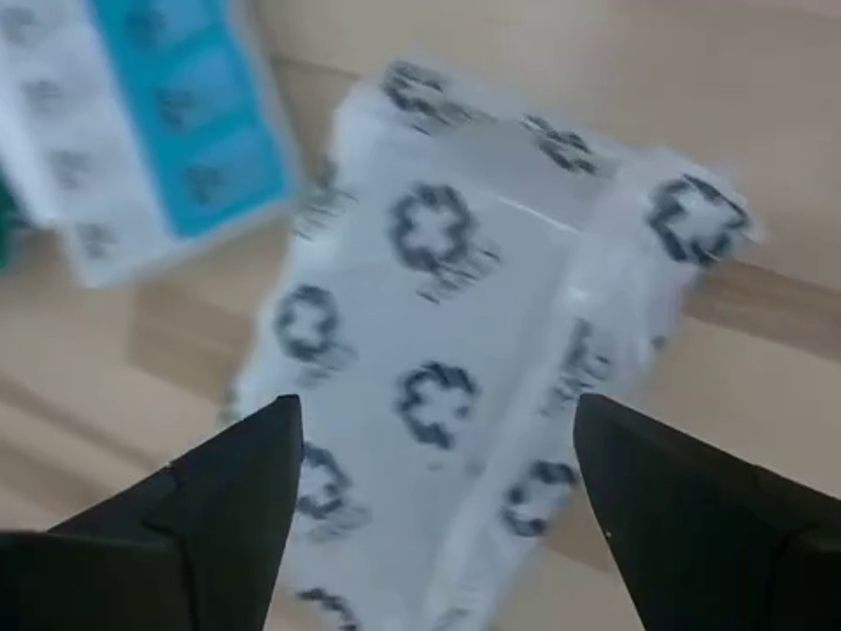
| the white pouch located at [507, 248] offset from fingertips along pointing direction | 5 cm |
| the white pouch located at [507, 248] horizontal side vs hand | right |
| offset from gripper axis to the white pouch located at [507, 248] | 2 cm to the right and 2 cm up |
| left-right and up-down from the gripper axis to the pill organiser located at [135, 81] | 9 cm to the left and 6 cm up |
